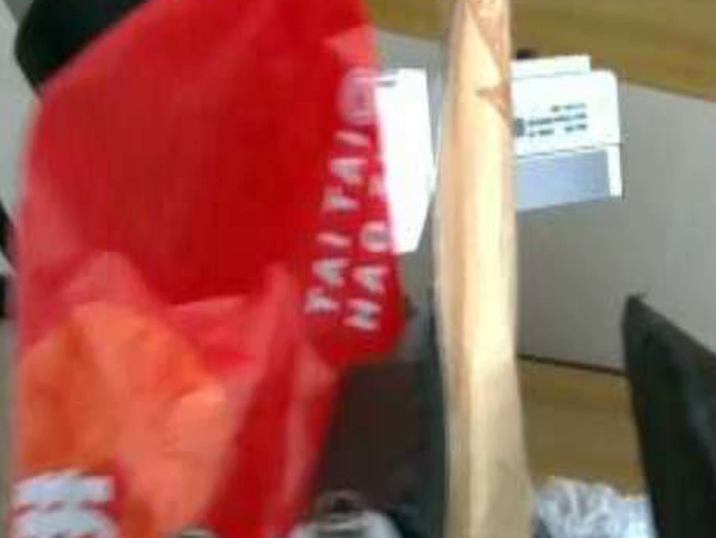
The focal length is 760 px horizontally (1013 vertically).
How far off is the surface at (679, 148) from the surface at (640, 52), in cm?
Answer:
55.3 centimetres
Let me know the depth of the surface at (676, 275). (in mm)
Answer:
1015 millimetres
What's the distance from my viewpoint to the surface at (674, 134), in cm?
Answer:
96.4 centimetres
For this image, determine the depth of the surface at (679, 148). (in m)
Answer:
0.962 metres
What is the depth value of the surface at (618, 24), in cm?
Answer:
46.5 centimetres
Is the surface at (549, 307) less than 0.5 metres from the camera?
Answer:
no
